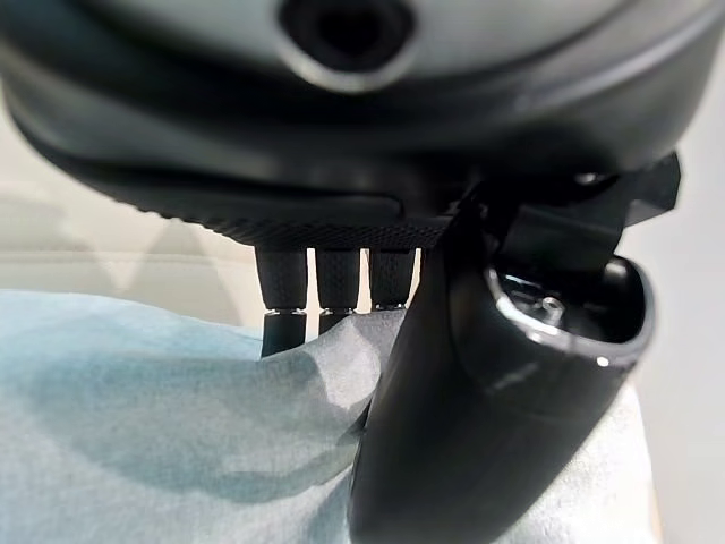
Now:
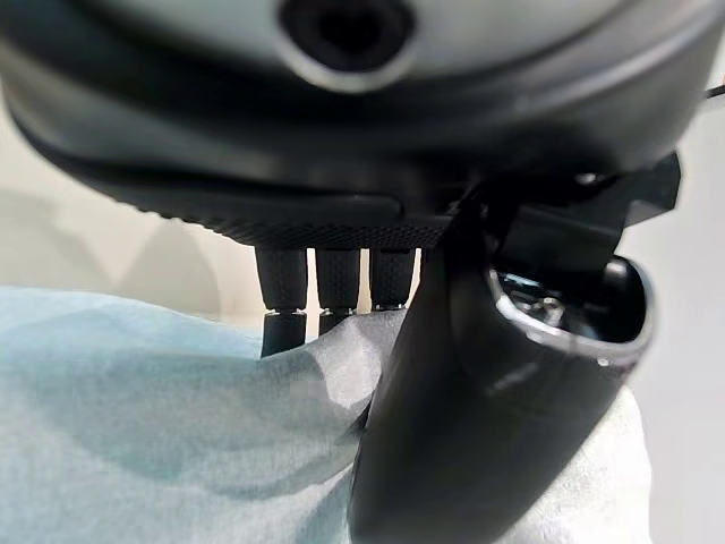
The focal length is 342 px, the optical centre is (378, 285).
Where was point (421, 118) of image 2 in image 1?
on the gripper
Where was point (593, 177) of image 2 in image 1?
on the gripper
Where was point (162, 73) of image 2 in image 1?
on the gripper
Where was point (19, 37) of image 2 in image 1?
on the gripper
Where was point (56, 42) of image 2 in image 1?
on the gripper
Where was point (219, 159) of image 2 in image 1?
on the gripper
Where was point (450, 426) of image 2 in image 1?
on the gripper
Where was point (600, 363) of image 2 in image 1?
on the gripper
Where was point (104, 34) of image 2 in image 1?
on the gripper
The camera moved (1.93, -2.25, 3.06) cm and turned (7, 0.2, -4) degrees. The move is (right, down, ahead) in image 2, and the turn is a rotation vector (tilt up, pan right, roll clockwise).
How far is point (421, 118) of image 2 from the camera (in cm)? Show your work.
In image 1: it moves with the camera, so can't triangulate
Depth ≈ 5.6 cm
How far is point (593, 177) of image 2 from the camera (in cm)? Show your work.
In image 1: it moves with the camera, so can't triangulate
Depth ≈ 6.5 cm
